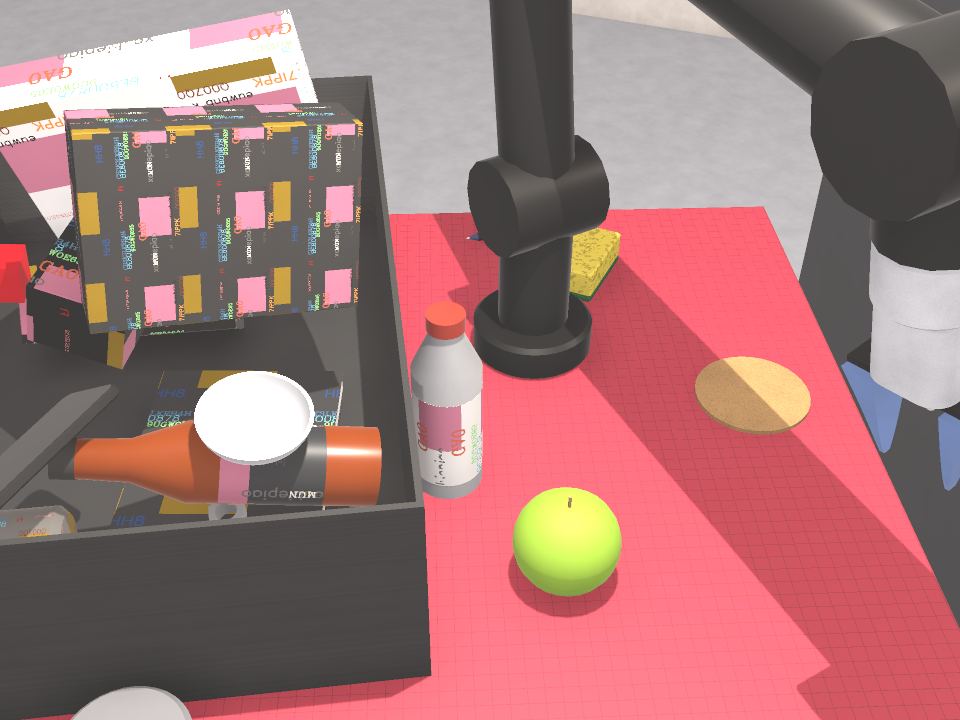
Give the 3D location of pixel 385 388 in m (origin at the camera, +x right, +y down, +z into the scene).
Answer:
(-0.086, 0.026, 1.001)

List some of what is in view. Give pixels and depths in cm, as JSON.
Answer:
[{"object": "bottle", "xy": [219, 480], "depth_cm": 78.3}, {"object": "coaster", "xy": [752, 395], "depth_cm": 99.4}]

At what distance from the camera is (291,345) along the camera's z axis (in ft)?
3.44

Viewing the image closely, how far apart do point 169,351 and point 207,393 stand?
277 millimetres

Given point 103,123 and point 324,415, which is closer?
point 103,123

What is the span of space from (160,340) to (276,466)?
1.055 ft

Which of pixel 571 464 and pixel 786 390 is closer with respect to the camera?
pixel 571 464

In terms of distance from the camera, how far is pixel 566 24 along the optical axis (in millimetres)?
857

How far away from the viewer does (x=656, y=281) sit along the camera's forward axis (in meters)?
1.14

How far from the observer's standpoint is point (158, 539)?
2.133 ft

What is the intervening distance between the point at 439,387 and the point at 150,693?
0.29 m

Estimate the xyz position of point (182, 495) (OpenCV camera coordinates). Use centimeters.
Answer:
(-21.1, 9.6, 78.6)

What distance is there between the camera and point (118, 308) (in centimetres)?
80.9

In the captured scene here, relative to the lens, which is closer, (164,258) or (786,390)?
(164,258)

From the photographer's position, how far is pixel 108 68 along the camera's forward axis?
0.90 m

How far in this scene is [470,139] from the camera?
2.96m

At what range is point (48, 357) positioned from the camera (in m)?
1.03

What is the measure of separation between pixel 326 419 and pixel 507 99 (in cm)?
30.5
